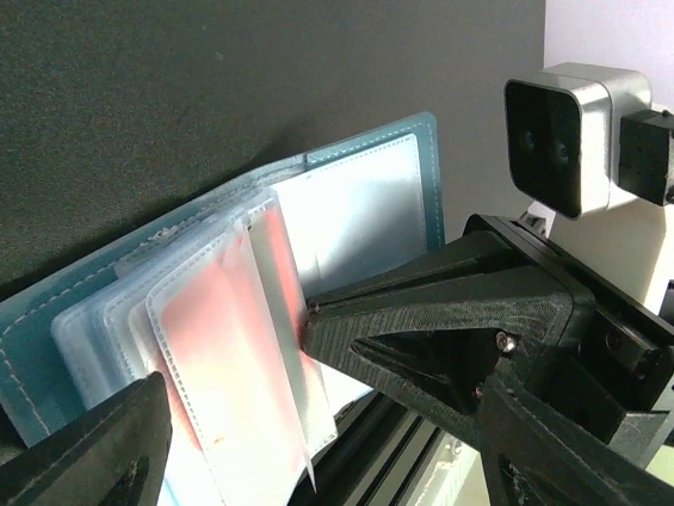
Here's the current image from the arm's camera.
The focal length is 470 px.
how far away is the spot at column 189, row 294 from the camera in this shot around 10.3 centimetres
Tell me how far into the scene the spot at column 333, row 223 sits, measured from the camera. around 16.0 centimetres
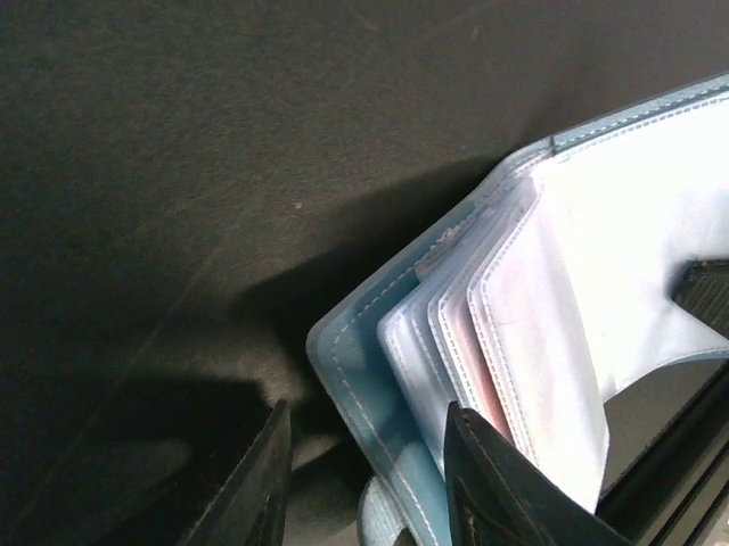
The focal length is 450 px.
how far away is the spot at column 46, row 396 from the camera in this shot around 7.3 centimetres
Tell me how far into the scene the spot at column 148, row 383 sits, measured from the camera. around 8.1 centimetres
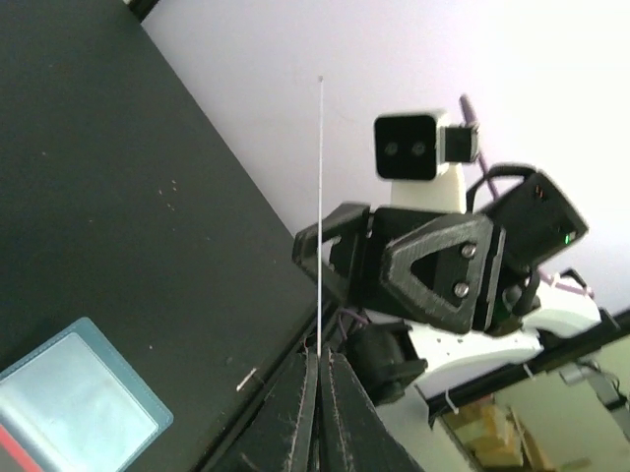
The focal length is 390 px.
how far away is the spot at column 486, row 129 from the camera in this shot around 65.2 centimetres
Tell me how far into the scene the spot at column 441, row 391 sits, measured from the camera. around 79.1 centimetres
